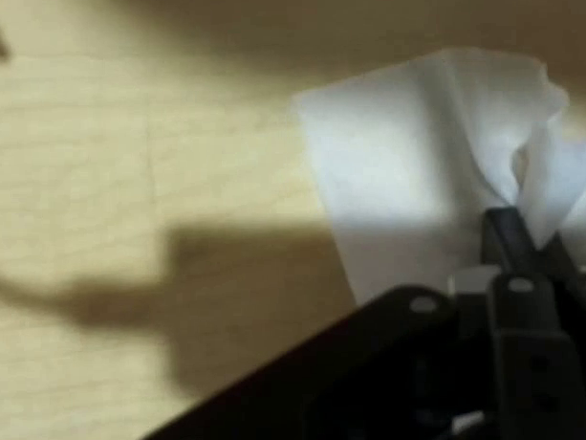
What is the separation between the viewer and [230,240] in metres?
0.185

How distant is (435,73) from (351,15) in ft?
0.084

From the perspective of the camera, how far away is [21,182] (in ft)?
0.642

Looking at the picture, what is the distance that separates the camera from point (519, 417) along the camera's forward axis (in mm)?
84

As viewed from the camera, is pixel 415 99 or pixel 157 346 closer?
pixel 415 99

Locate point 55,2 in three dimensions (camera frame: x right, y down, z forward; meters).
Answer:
(-0.060, -0.056, 0.188)

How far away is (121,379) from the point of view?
0.642 feet

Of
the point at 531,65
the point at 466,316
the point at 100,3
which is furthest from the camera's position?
the point at 100,3

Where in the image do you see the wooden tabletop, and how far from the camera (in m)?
[69,162], 0.192 m

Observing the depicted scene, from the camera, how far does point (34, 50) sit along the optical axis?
191mm

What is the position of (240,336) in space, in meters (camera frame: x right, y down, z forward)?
(-0.013, 0.030, 0.187)

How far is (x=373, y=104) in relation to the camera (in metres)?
0.173

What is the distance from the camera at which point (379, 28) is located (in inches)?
6.74

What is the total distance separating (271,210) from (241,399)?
86mm

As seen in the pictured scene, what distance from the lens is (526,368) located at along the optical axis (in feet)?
0.306

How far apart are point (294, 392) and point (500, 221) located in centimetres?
7.5

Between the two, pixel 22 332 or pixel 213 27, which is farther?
pixel 22 332

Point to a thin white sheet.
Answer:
(395,152)

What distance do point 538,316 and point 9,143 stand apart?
0.145m
